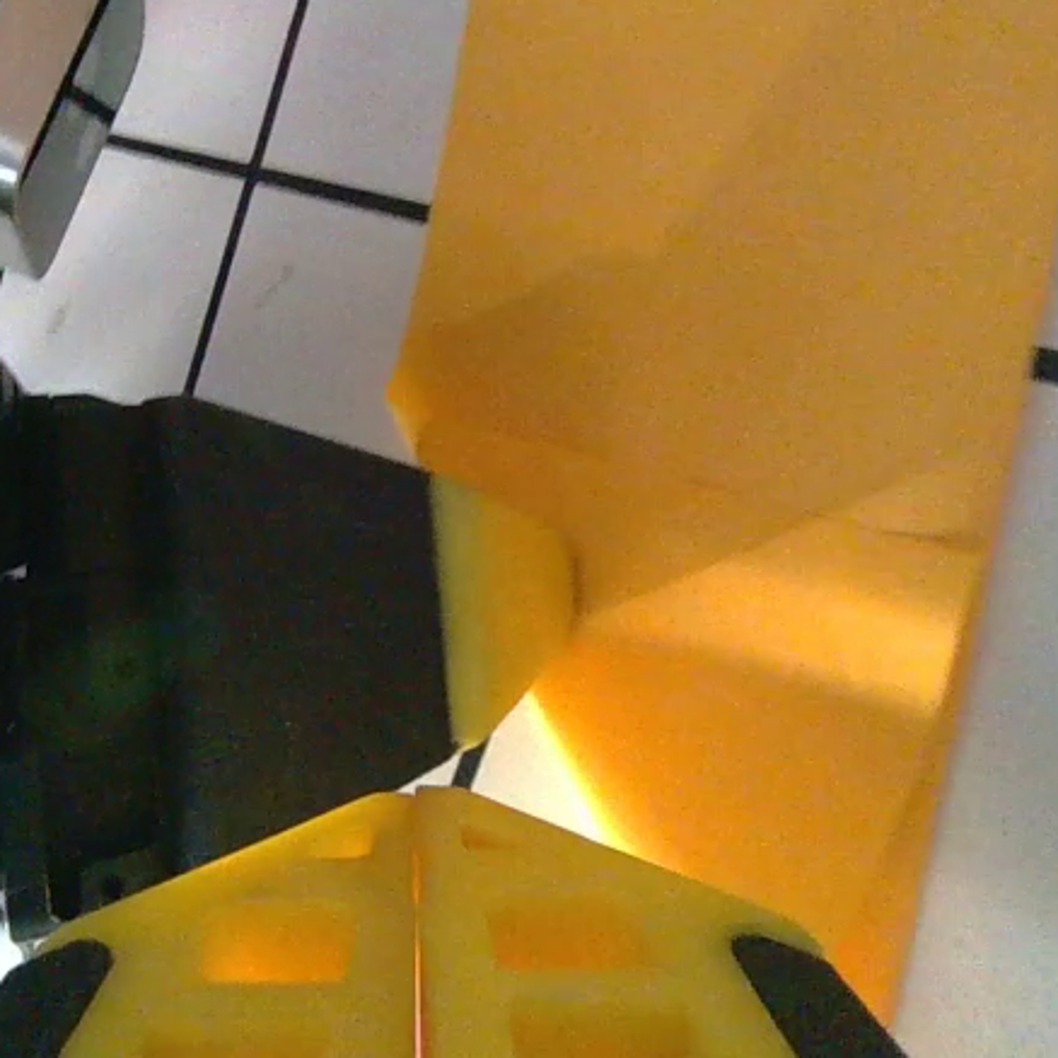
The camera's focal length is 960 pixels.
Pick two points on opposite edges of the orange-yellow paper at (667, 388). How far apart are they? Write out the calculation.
Actual size ≈ 9.6 cm
Endpoints: (409, 336), (1008, 457)
Apparent size = sqrt((1008 - 409)^2 + (457 - 336)^2) = 611 px
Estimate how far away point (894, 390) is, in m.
0.122
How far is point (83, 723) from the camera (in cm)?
11.1
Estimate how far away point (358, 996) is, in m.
0.057
